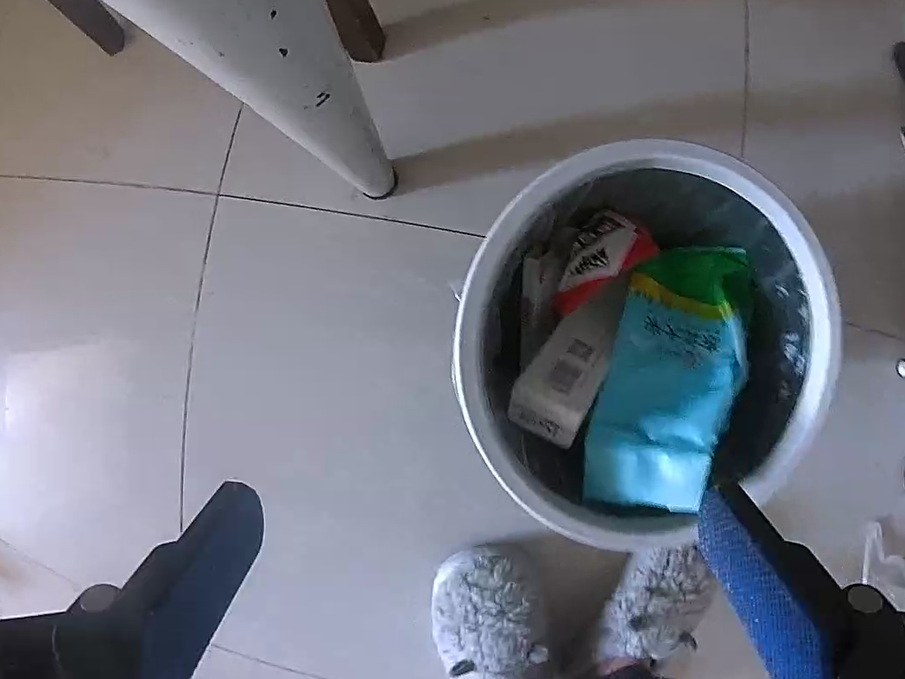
> Were the photo reflected across its vertical midline, where would the red-and-white packet at [599, 259] end up, left or right?
left
> Of two statements, 'the red-and-white packet at [599, 259] is left of the centre' and 'the red-and-white packet at [599, 259] is right of the centre', which is true, the second or the first?
the second
